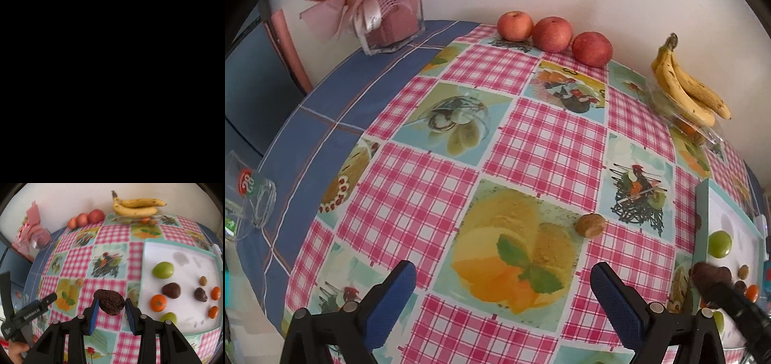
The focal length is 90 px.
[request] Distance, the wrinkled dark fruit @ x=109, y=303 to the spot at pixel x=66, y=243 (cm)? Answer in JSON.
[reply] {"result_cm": 37}
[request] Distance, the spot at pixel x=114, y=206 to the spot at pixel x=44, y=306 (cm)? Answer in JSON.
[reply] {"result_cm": 35}
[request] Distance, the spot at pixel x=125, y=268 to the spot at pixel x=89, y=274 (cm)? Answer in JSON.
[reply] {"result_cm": 10}
